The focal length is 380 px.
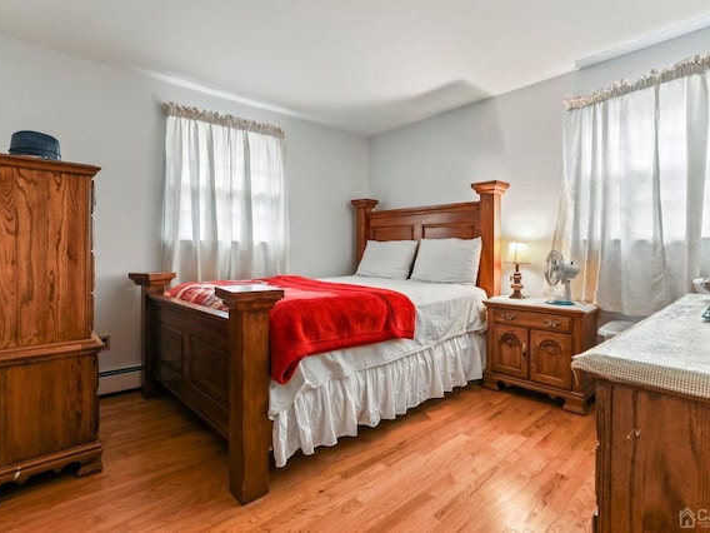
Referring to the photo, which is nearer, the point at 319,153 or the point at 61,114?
the point at 61,114

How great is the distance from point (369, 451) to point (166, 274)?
6.32 ft

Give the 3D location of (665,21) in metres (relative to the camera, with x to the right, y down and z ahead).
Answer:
(1.92, -1.51, 2.34)

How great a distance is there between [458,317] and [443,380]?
467mm

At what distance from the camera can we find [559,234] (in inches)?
117

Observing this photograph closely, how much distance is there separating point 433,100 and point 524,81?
2.56ft

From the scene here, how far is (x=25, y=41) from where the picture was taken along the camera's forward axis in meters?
2.53

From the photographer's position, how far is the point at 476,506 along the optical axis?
158cm

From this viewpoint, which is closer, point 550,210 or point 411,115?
point 550,210

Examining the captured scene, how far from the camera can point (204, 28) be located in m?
2.37

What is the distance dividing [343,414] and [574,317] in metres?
1.66

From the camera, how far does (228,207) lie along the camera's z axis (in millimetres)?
3320

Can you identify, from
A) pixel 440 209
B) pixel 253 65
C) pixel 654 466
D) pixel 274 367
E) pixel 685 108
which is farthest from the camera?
pixel 440 209

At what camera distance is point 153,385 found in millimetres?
2793

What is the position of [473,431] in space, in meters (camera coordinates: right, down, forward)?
(0.70, 0.98, 2.25)

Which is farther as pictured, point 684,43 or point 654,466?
point 684,43

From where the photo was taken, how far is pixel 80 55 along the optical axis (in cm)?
271

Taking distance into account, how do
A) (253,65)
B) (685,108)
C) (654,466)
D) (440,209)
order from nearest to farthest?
(654,466)
(685,108)
(253,65)
(440,209)

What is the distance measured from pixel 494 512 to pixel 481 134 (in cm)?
306

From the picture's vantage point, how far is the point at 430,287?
9.71 feet

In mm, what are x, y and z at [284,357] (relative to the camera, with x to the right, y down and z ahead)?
(-315, 402, 1665)

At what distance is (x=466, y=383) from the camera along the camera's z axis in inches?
115

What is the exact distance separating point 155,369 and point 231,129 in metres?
2.11
